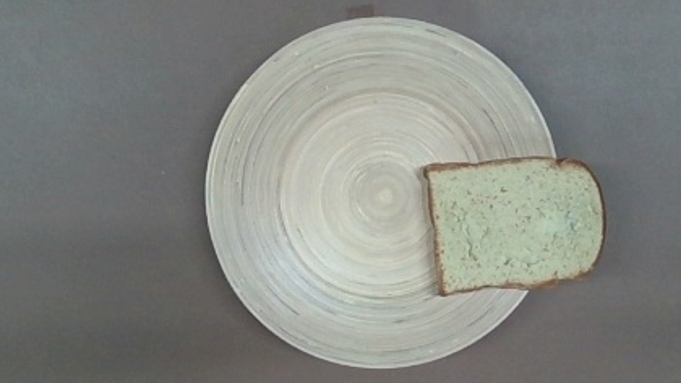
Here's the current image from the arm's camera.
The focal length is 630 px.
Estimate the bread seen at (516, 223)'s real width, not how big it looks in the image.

around 13.9 cm

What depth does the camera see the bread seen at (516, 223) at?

around 52.6 cm

